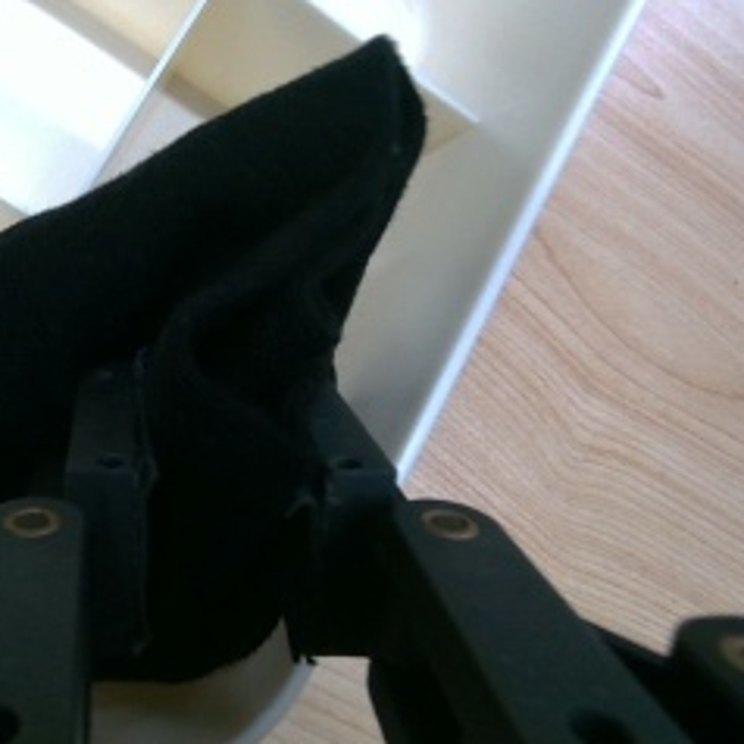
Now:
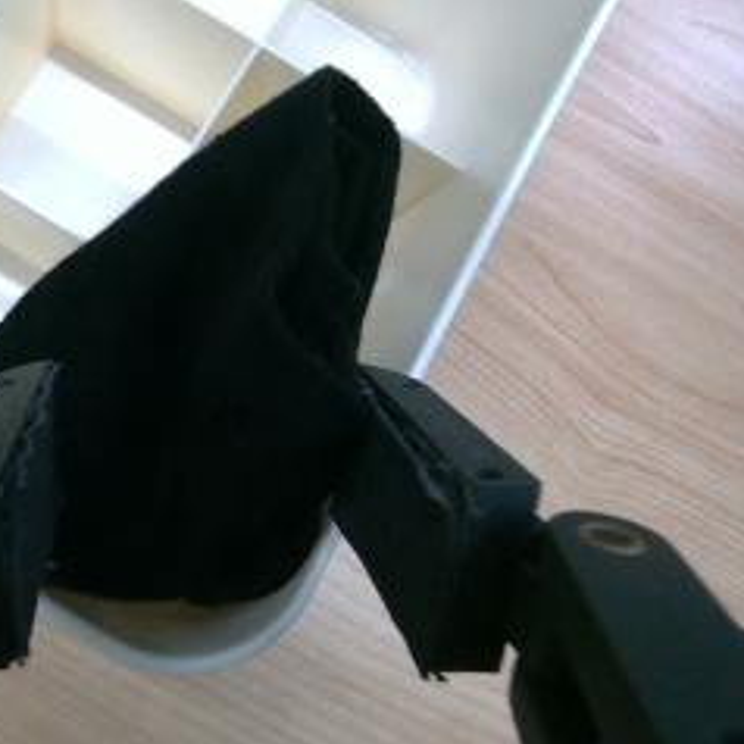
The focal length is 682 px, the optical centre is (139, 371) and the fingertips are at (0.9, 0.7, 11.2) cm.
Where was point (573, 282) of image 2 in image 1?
[565, 255]
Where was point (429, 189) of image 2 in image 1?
[439, 141]
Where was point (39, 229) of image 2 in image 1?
out of view
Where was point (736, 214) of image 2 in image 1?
[732, 181]
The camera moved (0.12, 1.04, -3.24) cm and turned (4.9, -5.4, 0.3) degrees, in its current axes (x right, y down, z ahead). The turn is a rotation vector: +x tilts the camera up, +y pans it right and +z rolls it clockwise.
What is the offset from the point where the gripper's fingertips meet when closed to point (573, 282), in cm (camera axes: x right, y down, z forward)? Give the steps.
Match in image 1: (565, 255)
Lens distortion: small
With the camera's turn undone = (565, 255) rotated by (-4.9, 5.4, -0.3) degrees = (654, 306)
Parallax in x = 654 - 573 = 81 px
Pixels from centre = 654 - 139 = 515 px
Depth = (focal length * move right - pixels from centre * move ahead) / parallax = (682 * 0.12 - 515 * (-3.24)) / 81 = (81.84 - (-1668.6)) / 81 = 1750.44 / 81 = 21.6 cm
Right of the camera ≈ 13.9 cm
Down from the camera ≈ -2.8 cm
Offset = (right, down, depth) - fingertips = (13.9, -2.8, 21.6) - (0.9, 0.7, 11.2) = (13.0, -3.5, 10.4) cm
If I closed now, would that point be between the fingertips? no
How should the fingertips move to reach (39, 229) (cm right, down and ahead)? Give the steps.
Match in image 1: out of view, so can't triangulate
Depth by eye ≈ 16.1 cm
Right of the camera = (x - centre x) * depth / focal length = (39 - 139) * 16.1 / 682 = -2.4 cm
Down from the camera = (y - centre y) * depth / focal length = (229 - 371) * 16.1 / 682 = -3.4 cm
Offset = (right, down, depth) - fingertips = (-2.4, -3.4, 16.1) - (0.9, 0.7, 11.2) = (-3.3, -4.1, 4.9) cm
If I closed now, would that point be between the fingertips? no
